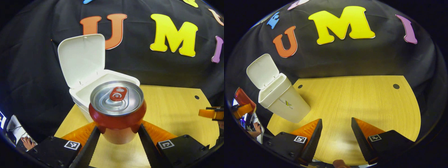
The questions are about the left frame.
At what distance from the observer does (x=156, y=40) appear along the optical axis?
0.41 m

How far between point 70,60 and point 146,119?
478mm

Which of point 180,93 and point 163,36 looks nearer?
point 163,36

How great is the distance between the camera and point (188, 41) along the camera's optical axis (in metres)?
0.33

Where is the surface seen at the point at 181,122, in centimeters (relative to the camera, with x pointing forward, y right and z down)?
(35.8, 39.9, 26.2)

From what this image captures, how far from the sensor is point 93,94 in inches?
3.28

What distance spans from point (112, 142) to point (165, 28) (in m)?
0.60

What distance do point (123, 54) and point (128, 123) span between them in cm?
51.4

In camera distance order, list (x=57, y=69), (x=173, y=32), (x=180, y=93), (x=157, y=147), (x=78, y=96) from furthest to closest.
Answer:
(x=57, y=69), (x=180, y=93), (x=173, y=32), (x=78, y=96), (x=157, y=147)

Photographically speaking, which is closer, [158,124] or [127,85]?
[127,85]

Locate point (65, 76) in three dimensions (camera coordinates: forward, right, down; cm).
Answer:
(25.3, -14.7, -2.7)

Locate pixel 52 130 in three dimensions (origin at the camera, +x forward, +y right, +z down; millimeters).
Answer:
(663, -643, 542)

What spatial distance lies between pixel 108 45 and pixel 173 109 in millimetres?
619

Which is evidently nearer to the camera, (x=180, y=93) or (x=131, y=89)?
(x=131, y=89)

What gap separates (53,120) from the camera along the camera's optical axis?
0.71m

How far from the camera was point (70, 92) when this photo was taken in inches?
10.73

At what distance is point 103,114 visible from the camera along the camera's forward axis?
7.0 centimetres

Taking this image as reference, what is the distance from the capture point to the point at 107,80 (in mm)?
397

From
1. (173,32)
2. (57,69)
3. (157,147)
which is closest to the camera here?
(157,147)

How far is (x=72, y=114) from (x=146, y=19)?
2.521 feet

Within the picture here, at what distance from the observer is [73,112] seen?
1.616 ft

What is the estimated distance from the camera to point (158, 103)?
51.5 cm

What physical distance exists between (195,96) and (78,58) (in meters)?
0.85
